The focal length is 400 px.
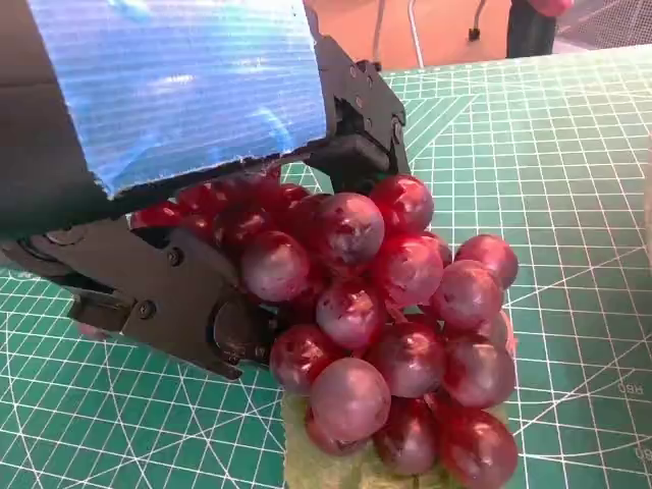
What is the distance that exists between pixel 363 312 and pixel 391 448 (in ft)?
0.113

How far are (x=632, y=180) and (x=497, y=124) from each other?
7.0cm

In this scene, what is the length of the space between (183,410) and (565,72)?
0.886ft

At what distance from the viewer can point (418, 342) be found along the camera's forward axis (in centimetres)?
9.4

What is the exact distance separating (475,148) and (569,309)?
100 millimetres

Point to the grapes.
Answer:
(387, 317)

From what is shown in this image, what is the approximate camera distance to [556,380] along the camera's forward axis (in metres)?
0.120

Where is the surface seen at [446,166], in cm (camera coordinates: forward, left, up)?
(19.9, -6.1, 4.0)

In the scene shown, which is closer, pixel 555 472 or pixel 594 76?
pixel 555 472

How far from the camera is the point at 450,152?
0.206 metres

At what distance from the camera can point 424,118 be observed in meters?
0.232

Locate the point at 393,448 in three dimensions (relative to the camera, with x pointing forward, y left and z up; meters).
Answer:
(0.096, -0.017, -0.049)

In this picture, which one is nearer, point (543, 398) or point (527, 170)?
point (543, 398)

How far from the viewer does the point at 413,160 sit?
20.7cm

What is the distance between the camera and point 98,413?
0.142 metres

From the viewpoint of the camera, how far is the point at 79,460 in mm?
131

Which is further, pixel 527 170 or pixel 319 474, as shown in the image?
pixel 527 170

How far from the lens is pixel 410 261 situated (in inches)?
3.78
